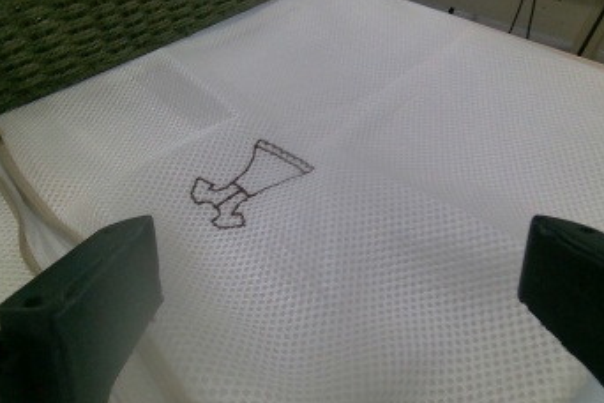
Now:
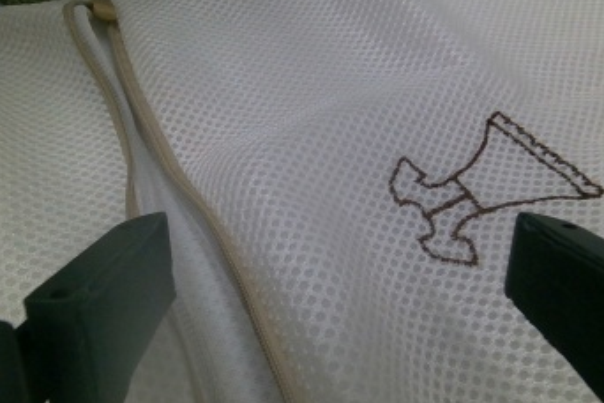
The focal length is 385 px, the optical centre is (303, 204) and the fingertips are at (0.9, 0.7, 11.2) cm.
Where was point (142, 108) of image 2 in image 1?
[25, 188]
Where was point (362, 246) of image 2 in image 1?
[172, 230]
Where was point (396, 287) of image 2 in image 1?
[194, 247]
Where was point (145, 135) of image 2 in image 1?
[30, 203]
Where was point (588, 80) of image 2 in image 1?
[316, 110]
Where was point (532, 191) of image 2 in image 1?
[278, 178]
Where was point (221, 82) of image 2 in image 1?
[81, 160]
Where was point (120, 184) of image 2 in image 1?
[15, 236]
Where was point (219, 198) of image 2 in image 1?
[81, 226]
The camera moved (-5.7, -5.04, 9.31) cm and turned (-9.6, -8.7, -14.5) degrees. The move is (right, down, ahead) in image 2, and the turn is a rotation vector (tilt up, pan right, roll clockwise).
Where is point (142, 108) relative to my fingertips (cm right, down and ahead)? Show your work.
Match in image 1: (25, 188)
Lens distortion: small
Without the rotation = (25, 188) rotated by (9.6, 8.7, 14.5) degrees = (117, 68)
Disparity in y = 68 - 108 = -40 px
Pixels from centre = 68 - 204 = -136 px
Depth = (focal length * move down - pixels from centre * move ahead) / disparity = (385 * (-5.04) - (-136) * 9.31) / (-40) = (-1940.4 - (-1266.16)) / (-40) = -674.24 / (-40) = 16.9 cm
Right of the camera = (x - centre x) * depth / focal length = (142 - 303) * 16.9 / 385 = -7.1 cm
Down from the camera = (y - centre y) * depth / focal length = (108 - 204) * 16.9 / 385 = -4.2 cm
Offset = (right, down, depth) - fingertips = (-7.1, -4.2, 16.9) - (0.9, 0.7, 11.2) = (-8.0, -4.9, 5.7) cm
Would closing now pinch that exact spot? no
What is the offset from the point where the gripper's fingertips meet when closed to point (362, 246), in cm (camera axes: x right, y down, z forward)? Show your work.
Match in image 1: (172, 230)
Lens distortion: small
Without the rotation = (172, 230) rotated by (9.6, 8.7, 14.5) degrees = (239, 141)
Disparity in x = 239 - 362 = -123 px
Pixels from centre = 239 - 303 = -64 px
Depth = (focal length * move right - pixels from centre * move ahead) / disparity = (385 * (-5.7) - (-64) * 9.31) / (-123) = (-2194.5 - (-595.84)) / (-123) = -1598.66 / (-123) = 13.0 cm
Right of the camera = (x - centre x) * depth / focal length = (362 - 303) * 13.0 / 385 = 2.0 cm
Down from the camera = (y - centre y) * depth / focal length = (246 - 204) * 13.0 / 385 = 1.4 cm
Offset = (right, down, depth) - fingertips = (2.0, 1.4, 13.0) - (0.9, 0.7, 11.2) = (1.1, 0.7, 1.8) cm
Would closing now pinch that exact spot? maybe
